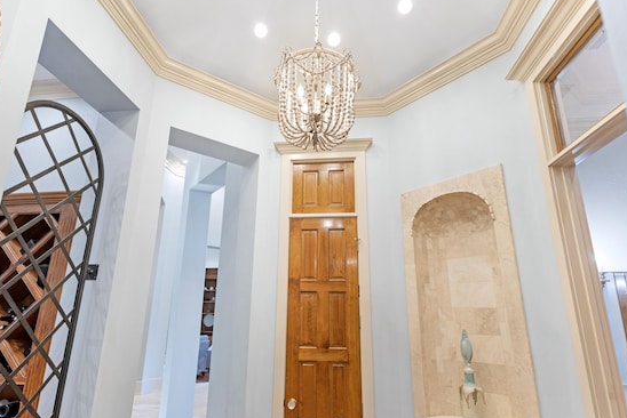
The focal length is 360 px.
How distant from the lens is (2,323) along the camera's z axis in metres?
2.68

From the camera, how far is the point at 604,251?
10.1 feet

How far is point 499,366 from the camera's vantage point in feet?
8.65

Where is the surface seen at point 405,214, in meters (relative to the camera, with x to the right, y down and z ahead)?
(0.81, 0.05, 3.19)

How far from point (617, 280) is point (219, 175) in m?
4.31

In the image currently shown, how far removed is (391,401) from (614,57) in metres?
2.88

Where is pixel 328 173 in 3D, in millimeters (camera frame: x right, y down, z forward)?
(149, -357, 3540)

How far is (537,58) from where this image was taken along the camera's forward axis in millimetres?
2297

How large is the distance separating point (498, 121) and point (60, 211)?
367 centimetres

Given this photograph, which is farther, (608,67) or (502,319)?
(502,319)

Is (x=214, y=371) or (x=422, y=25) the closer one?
(x=422, y=25)

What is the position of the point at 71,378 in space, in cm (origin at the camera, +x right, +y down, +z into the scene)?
(-158, 111, 229)

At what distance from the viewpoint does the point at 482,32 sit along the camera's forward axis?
2758 mm

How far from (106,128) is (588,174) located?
3.84 meters

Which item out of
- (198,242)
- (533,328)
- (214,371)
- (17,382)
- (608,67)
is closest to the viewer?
(608,67)

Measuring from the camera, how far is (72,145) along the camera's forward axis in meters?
3.21

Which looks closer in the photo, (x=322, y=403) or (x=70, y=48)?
(x=70, y=48)

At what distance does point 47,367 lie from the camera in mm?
2606

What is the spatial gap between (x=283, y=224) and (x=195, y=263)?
1973 mm

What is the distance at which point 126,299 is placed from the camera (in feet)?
8.11

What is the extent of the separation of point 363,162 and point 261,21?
1.54 metres

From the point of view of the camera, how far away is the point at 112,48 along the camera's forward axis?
2.43m

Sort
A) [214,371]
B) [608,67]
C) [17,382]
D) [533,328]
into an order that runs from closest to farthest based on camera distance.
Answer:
[608,67] → [533,328] → [17,382] → [214,371]
